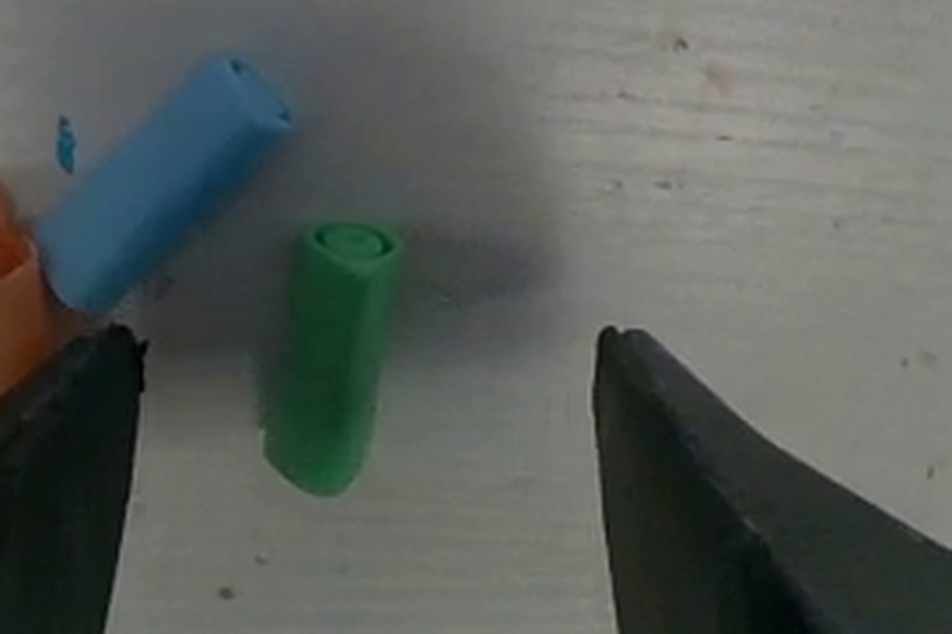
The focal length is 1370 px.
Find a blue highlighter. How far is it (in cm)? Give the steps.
Position in the image: (173, 173)
Endpoints: (54, 287), (268, 80)
Apparent size = √((268 − 54)² + (287 − 80)²) = 298 px
Actual size ≈ 3.2 cm
Distance from the camera = focal length × actual size / apparent size = 1370 × 3.2 / 298 = 14.7 cm
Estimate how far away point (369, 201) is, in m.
0.157
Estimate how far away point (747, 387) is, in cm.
17.3
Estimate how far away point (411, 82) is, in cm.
15.3
